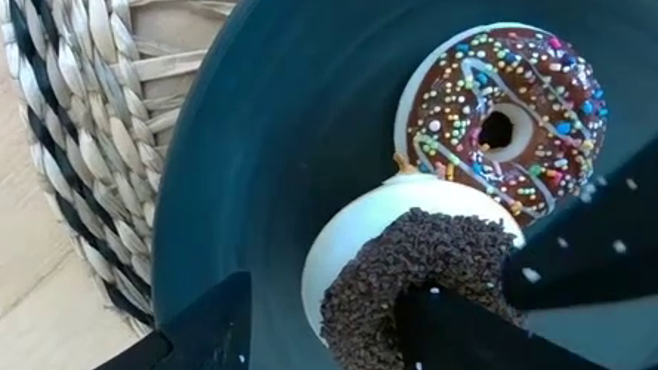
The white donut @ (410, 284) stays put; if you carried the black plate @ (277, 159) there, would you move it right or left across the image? Right.
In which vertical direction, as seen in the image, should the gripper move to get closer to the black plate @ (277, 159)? Up.
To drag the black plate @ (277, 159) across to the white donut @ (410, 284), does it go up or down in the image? Down.
